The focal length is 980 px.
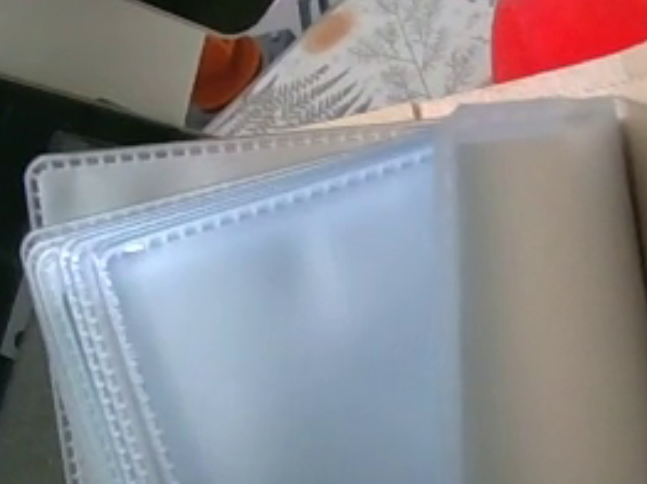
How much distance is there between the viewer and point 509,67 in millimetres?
426

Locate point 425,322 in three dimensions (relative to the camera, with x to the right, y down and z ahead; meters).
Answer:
(0.009, 0.007, 0.083)

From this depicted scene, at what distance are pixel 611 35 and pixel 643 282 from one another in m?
0.322

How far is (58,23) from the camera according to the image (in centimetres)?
17.0

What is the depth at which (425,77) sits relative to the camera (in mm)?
588

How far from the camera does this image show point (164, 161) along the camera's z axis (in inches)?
4.94

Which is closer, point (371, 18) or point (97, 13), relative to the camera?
point (97, 13)

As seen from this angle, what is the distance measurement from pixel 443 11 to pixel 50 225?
1.736 feet

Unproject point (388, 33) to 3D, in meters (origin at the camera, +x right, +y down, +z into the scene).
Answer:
(0.044, -0.136, 0.644)

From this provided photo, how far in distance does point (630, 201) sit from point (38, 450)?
0.312 feet

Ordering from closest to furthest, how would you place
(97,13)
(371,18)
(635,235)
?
(635,235), (97,13), (371,18)

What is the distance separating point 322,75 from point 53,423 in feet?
1.753

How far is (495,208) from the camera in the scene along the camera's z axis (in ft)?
0.265

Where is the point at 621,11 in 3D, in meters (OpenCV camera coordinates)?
(0.118, -0.092, 0.381)

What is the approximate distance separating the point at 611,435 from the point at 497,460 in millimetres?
10

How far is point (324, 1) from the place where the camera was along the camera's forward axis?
0.783 meters

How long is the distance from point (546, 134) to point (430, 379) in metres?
0.023

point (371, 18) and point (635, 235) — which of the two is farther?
point (371, 18)

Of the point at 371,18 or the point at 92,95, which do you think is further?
the point at 371,18

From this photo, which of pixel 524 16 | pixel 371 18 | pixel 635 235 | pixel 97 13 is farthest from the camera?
pixel 371 18

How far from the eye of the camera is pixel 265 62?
2.542 feet

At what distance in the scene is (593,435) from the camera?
81mm

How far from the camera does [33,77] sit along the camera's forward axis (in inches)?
6.77
